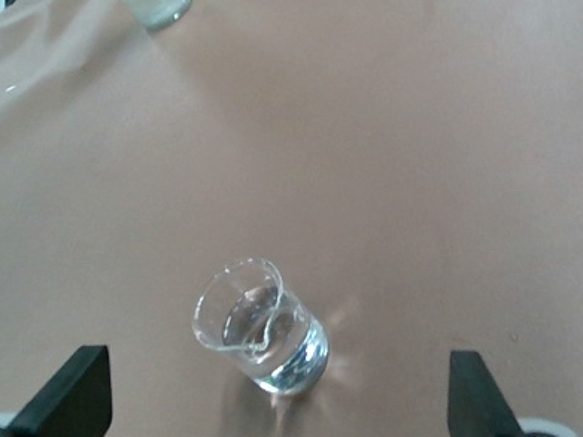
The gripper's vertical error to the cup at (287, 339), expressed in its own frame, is 1.6 inches down.
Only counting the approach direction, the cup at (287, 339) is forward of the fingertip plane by 4.2 inches.
